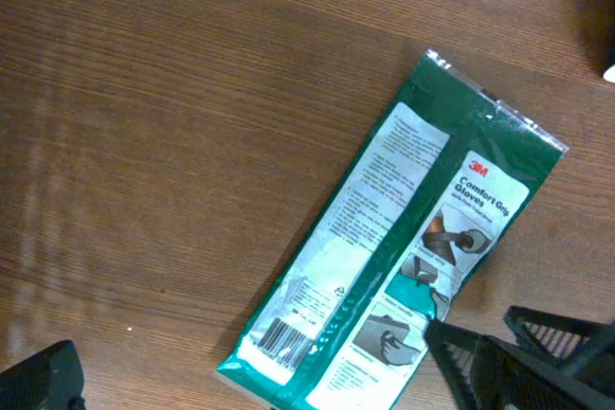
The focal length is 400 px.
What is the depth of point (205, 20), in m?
0.318
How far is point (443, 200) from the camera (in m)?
0.319
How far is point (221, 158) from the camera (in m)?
0.323
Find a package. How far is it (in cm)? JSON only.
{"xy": [455, 160], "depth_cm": 32.0}
